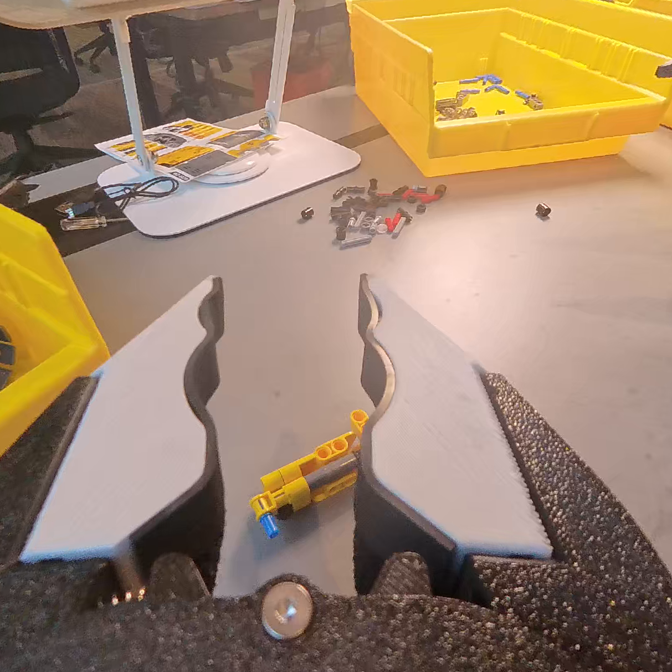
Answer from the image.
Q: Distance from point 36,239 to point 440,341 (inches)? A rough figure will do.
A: 6 in
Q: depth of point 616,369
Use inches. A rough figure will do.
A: 10 in
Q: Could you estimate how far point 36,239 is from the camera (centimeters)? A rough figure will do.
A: 16 cm
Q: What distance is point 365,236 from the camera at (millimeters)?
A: 335 mm
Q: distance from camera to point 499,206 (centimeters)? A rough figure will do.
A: 37 cm
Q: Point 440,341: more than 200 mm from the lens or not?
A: No
